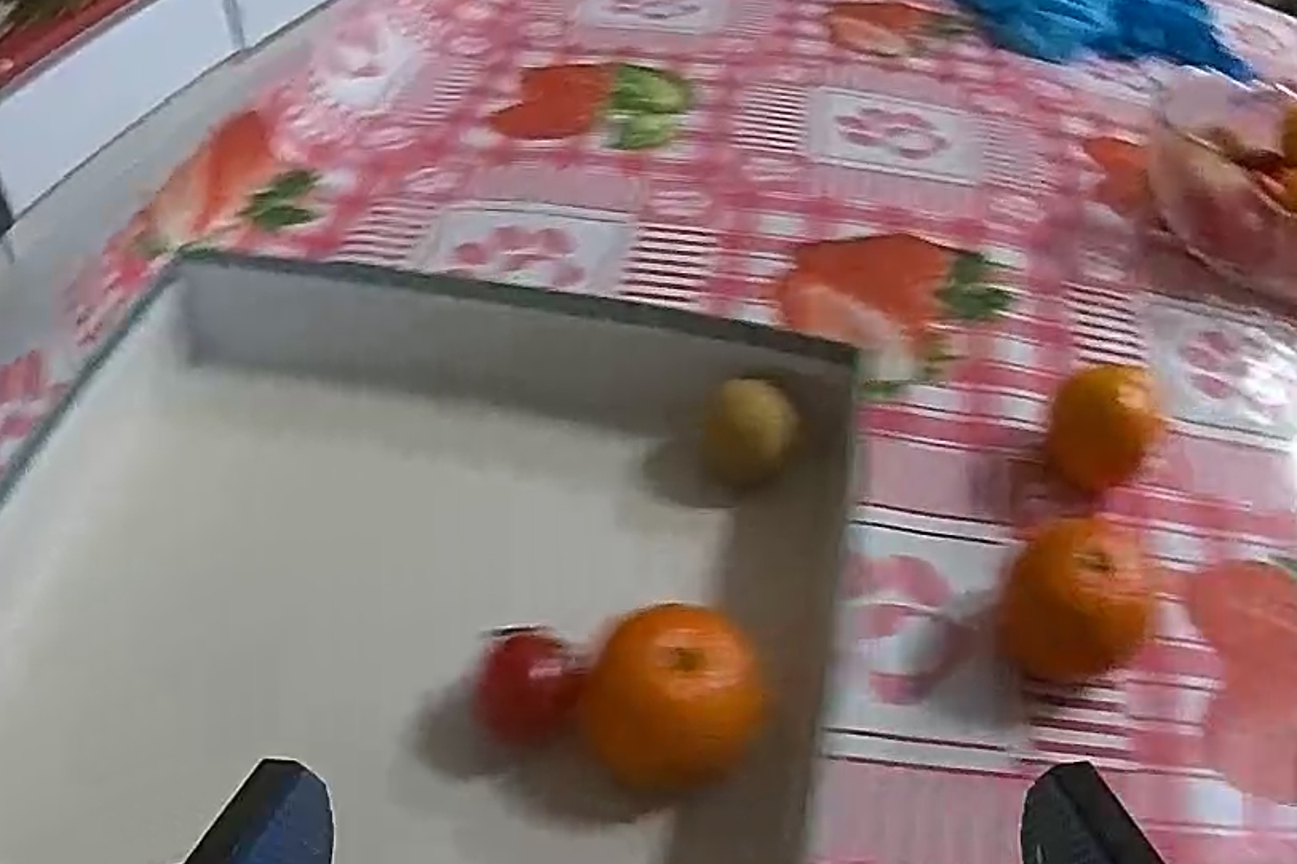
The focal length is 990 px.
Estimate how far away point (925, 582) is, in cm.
24.2
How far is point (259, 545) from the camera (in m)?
0.241
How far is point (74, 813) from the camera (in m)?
0.189
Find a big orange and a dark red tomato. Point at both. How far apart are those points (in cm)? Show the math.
Big orange: at (678, 697), depth ≈ 18.6 cm
Dark red tomato: at (526, 682), depth ≈ 19.5 cm
Gap in the image plane ≈ 3.1 cm
Depth gap = 19.5 - 18.6 = 0.9 cm
Total distance = √(gap in the image plane² + depth gap²) = √(3.1² + 0.9²) = 3.2 cm
